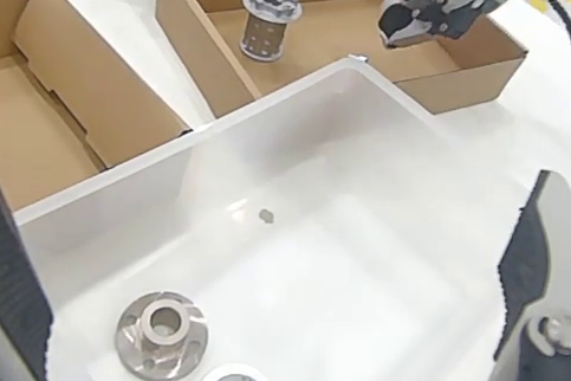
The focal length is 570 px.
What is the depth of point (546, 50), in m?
0.693
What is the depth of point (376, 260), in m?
0.433
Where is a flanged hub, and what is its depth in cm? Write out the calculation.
Pixel: (159, 333)
Opposite edges: (118, 322), (204, 351)
Span in pixels = √((204 - 118)² + (351 - 322)²) = 91 px
True span ≈ 5.7 cm
Distance = focal length · true span / span in pixels = 570 · 5.7 / 91 = 35.7 cm
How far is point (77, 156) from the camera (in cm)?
43.7
